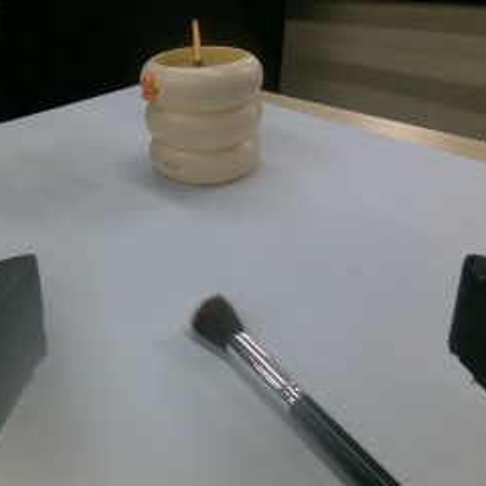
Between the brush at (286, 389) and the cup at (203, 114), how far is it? approximately 22.8 centimeters
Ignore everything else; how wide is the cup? approximately 9.5 centimeters
